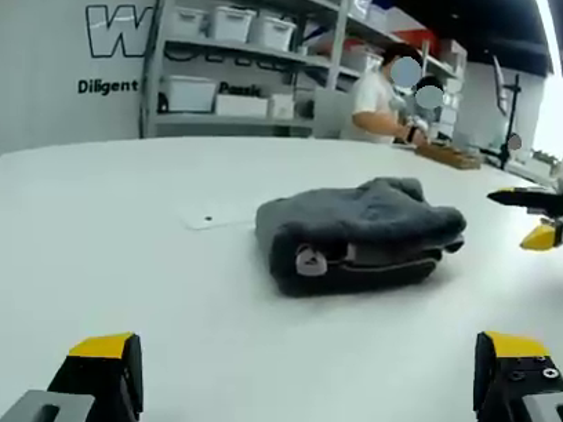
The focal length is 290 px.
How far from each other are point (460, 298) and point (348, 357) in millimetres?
157

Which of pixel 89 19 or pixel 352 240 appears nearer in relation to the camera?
pixel 352 240

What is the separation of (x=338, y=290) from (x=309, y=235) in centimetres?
7.2

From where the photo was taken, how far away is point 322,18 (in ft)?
8.58

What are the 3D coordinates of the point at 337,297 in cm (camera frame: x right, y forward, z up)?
(4.9, 25.0, -7.7)

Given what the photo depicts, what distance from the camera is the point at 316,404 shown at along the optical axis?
147mm

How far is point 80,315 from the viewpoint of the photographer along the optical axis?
0.583 feet

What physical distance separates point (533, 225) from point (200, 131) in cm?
256.7

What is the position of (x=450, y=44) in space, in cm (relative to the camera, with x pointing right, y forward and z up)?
(303.8, 408.4, 309.0)

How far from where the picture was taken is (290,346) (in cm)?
19.1

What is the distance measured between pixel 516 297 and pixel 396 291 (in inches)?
6.62

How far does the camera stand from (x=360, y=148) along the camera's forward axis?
114.2cm

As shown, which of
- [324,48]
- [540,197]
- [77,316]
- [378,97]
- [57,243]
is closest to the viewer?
[77,316]

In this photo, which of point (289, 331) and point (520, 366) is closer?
point (520, 366)

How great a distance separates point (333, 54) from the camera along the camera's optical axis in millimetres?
2331

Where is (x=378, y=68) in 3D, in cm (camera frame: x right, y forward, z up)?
(58.0, 157.0, 87.8)

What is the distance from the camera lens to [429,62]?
341.4 centimetres

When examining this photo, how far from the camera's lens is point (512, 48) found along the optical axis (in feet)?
11.81

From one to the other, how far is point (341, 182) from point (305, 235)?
39.6cm

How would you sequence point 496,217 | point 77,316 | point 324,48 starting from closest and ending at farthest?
1. point 77,316
2. point 496,217
3. point 324,48

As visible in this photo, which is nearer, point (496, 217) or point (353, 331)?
point (353, 331)

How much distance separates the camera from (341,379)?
0.543ft

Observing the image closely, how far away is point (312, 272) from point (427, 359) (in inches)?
4.46
